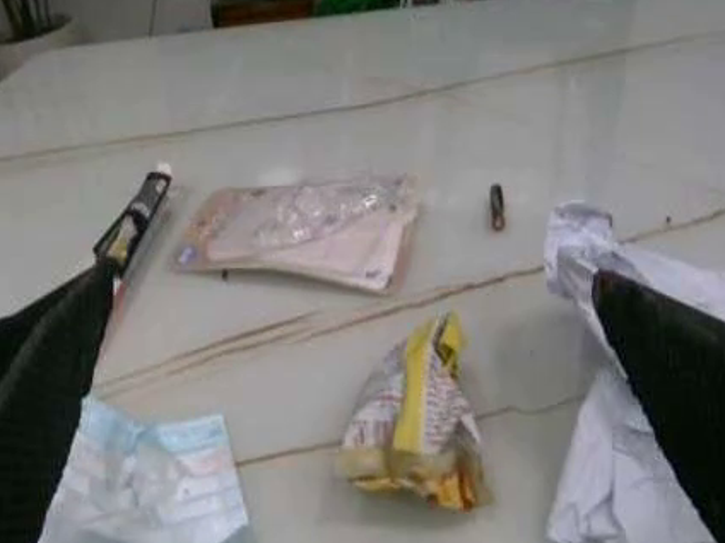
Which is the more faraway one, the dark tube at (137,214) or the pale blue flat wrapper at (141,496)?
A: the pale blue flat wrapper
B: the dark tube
B
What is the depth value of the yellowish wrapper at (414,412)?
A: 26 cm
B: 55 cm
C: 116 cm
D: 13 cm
A
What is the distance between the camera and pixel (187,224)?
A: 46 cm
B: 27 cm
A
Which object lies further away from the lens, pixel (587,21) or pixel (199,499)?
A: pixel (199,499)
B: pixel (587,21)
B
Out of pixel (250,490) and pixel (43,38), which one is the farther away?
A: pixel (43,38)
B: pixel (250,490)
A
